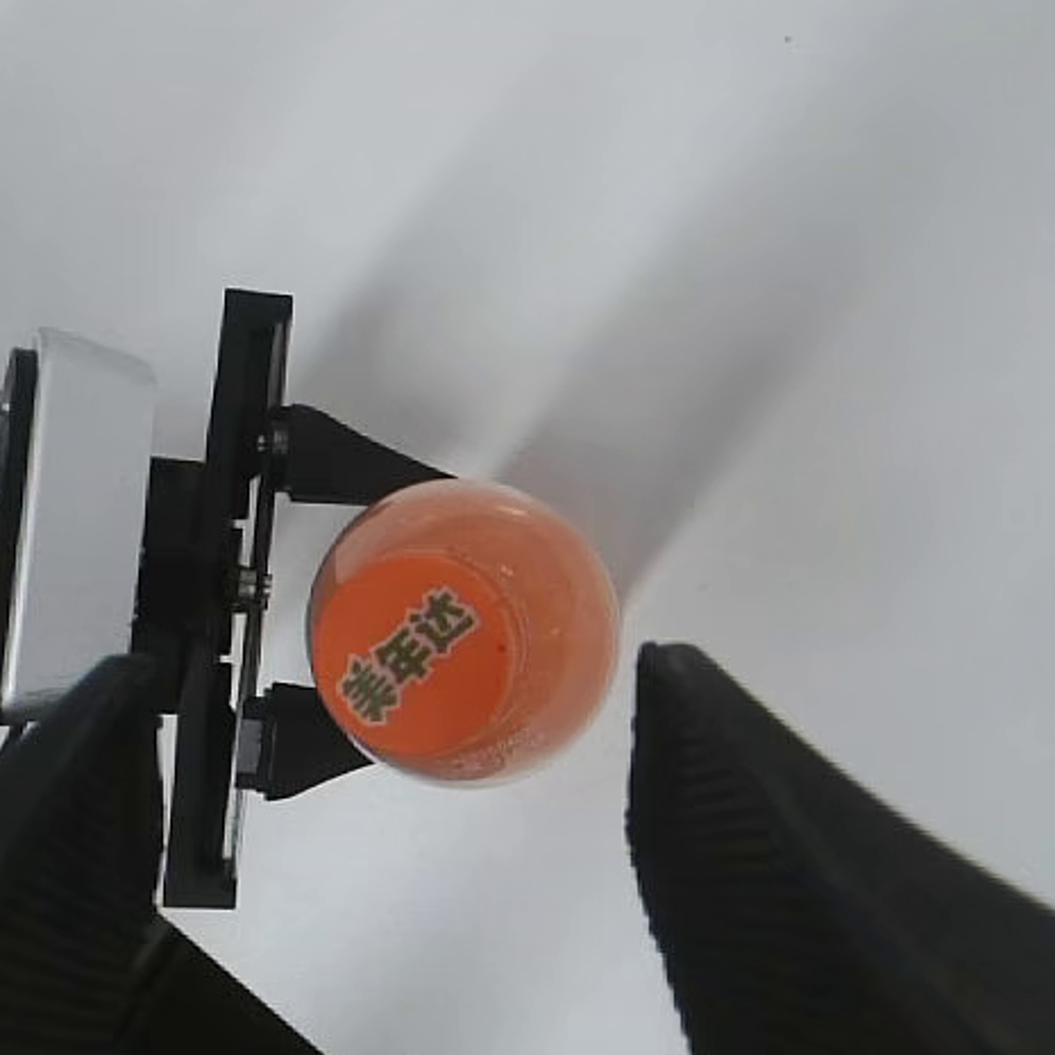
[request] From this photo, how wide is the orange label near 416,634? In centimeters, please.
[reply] It measures about 3.0 centimeters.
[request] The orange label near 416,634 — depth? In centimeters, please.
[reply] 16.3 centimeters.
